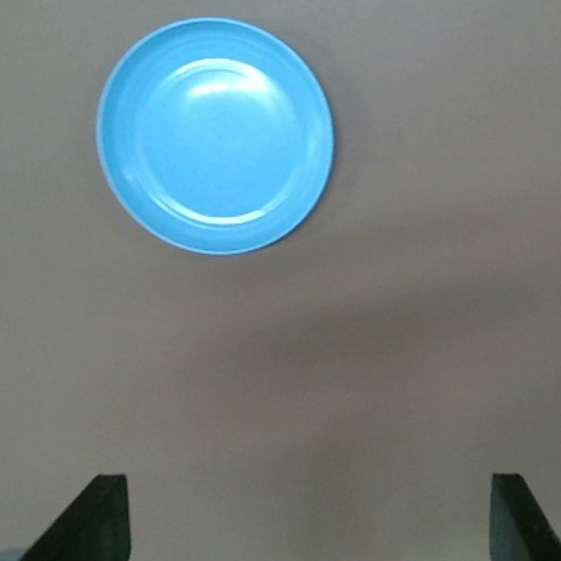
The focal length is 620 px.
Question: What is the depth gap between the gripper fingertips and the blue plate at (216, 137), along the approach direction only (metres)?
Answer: 0.38

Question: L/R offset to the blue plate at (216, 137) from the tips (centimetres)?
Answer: left by 11

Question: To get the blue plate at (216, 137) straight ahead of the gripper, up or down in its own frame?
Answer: up

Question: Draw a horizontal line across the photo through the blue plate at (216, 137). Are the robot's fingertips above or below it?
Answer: below

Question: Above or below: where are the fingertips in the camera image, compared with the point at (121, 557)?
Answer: above

